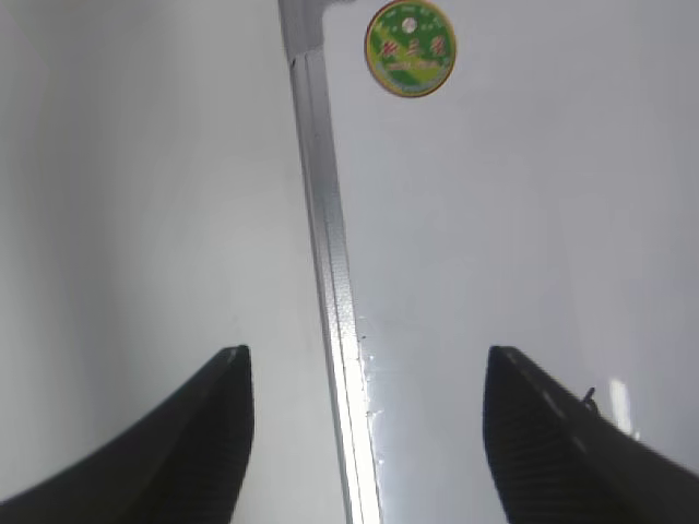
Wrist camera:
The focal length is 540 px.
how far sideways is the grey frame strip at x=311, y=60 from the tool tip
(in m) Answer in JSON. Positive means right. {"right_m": -0.025}
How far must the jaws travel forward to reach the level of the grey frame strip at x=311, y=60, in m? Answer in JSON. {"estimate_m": 0.220}
